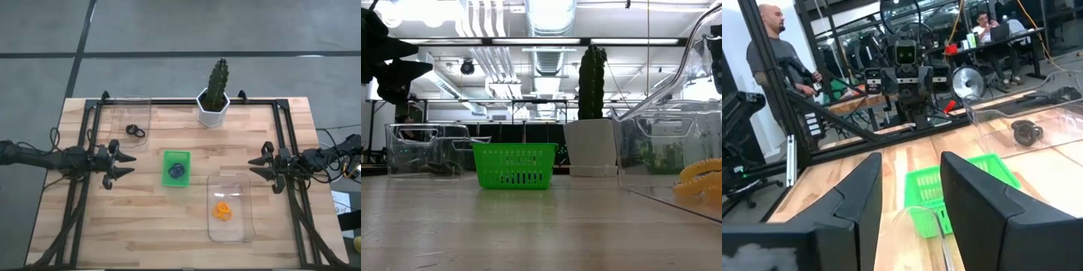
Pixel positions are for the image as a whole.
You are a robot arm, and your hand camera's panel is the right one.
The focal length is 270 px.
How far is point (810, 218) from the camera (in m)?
0.06
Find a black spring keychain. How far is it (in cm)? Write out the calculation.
Position in the image: (1027, 130)
Edge pixels: (1011, 124), (1038, 140)
Span in pixels = √((1038 - 1011)² + (140 - 124)²) = 31 px
True span ≈ 6.0 cm
Depth = focal length × true span / span in pixels = 270 × 6.0 / 31 = 52.3 cm
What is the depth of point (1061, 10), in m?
4.33
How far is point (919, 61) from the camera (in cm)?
58.8
